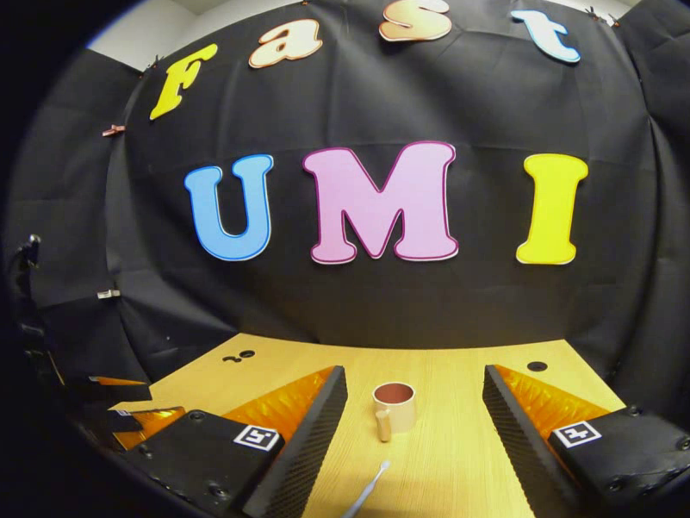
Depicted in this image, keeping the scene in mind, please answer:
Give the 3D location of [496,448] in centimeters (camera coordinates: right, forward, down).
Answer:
(22.7, 31.2, 37.9)

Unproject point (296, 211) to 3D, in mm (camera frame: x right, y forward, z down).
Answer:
(-123, 670, -130)

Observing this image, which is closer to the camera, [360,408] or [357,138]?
[360,408]

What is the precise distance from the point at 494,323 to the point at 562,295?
0.20 m

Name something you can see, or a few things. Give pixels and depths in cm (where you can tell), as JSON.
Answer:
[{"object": "cup", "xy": [394, 408], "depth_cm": 39.4}, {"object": "toothbrush", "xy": [366, 491]}]

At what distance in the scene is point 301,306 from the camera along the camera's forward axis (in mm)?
785

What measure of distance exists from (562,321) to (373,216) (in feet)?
2.01

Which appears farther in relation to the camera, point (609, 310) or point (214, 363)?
point (214, 363)

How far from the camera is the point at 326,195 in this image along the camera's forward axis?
63.4 cm

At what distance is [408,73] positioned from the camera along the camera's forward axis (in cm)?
51.6

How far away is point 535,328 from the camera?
0.60 m

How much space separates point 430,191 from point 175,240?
0.78 m

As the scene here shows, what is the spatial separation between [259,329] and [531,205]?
3.039 ft

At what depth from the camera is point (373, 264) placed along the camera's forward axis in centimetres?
66.4

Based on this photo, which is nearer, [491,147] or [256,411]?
[256,411]

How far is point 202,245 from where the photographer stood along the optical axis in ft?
2.53

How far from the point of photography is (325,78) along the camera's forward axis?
56.4 centimetres

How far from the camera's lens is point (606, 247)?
1.536 feet
